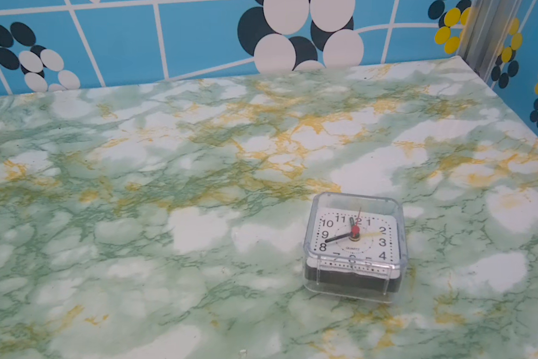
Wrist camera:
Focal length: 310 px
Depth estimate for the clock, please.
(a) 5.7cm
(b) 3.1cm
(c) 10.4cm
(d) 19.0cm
d
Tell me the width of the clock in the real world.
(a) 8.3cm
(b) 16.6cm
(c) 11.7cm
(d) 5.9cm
d
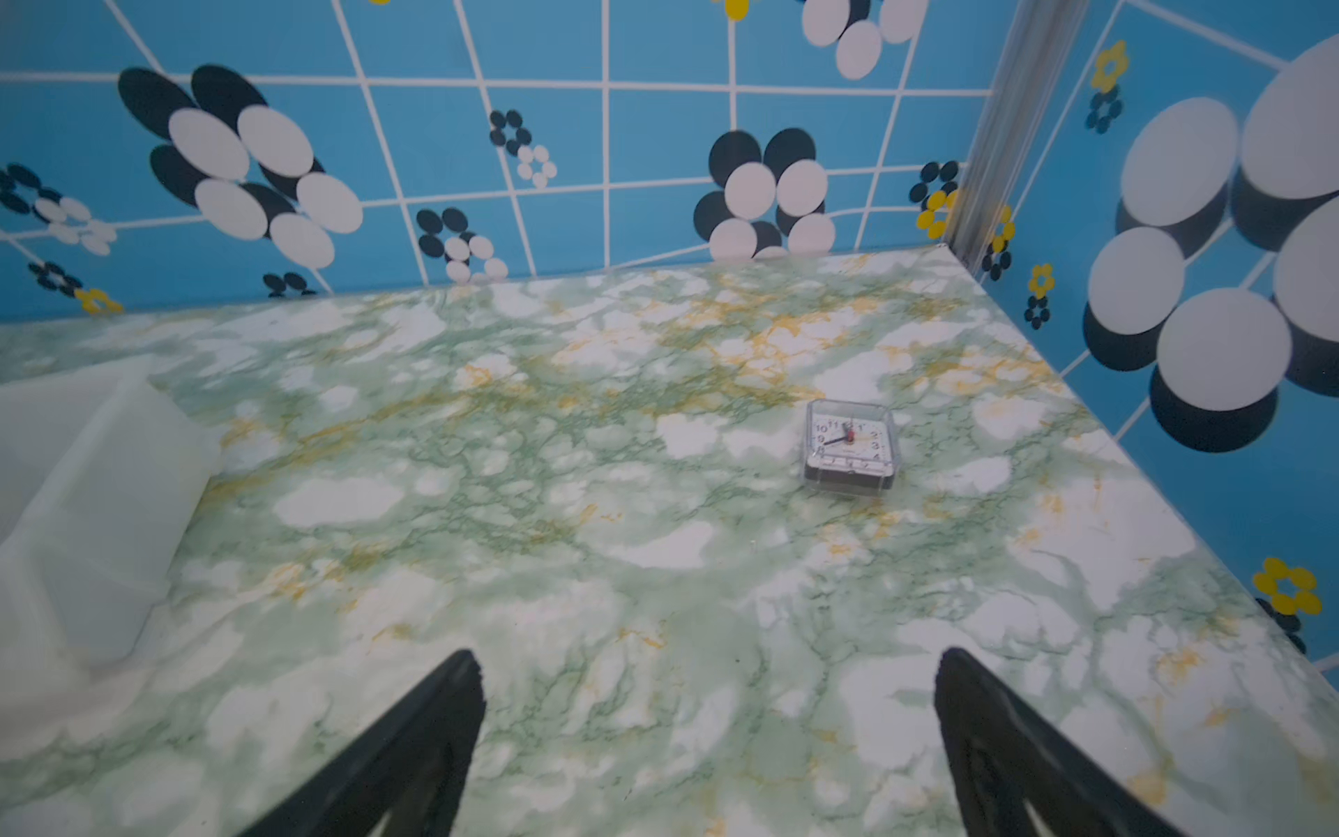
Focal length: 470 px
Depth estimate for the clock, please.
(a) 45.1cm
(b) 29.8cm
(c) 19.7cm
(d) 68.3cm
b
